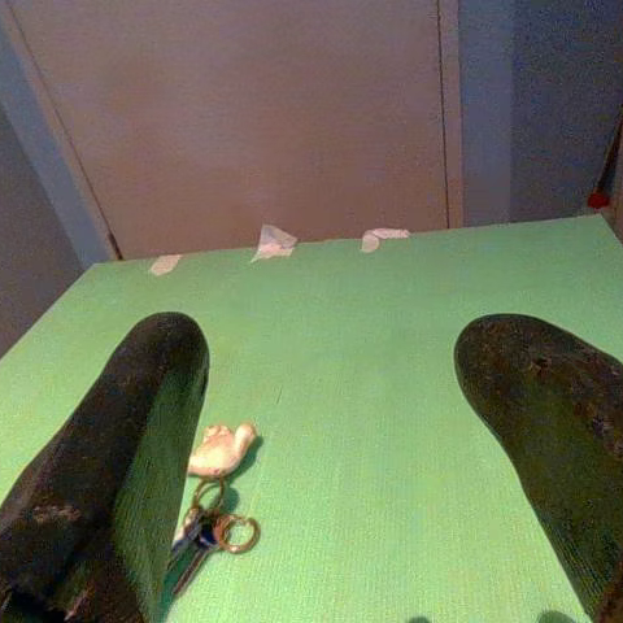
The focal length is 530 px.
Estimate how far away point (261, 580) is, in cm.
27.2
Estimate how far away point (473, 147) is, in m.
1.042
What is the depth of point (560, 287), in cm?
43.9
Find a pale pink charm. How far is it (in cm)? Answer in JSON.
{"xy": [222, 448], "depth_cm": 33.7}
